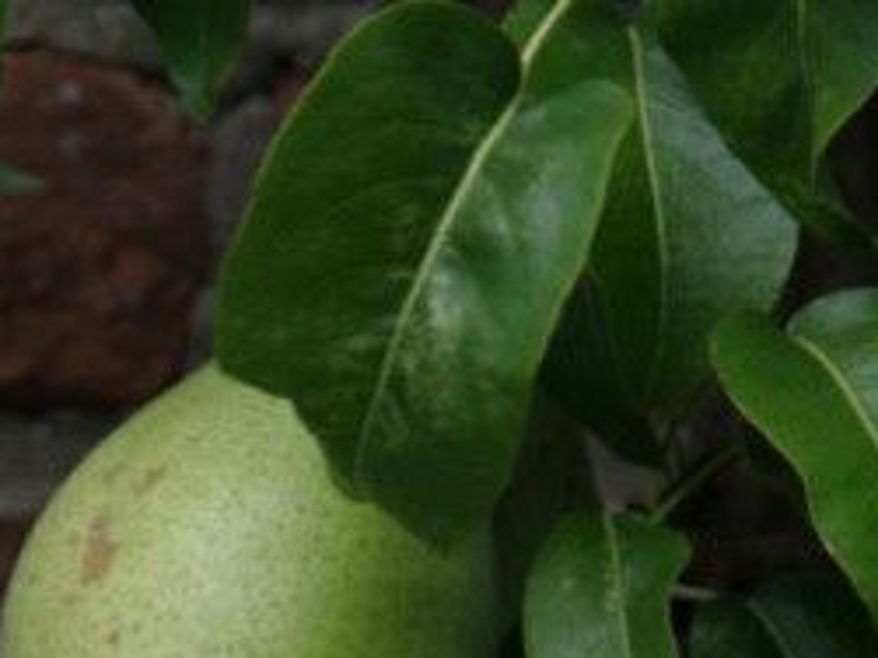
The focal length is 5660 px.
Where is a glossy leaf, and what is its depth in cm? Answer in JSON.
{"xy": [662, 243], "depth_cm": 83.3}
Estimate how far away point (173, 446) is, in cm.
86.9
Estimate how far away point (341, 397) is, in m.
0.81
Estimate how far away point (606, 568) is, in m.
0.85
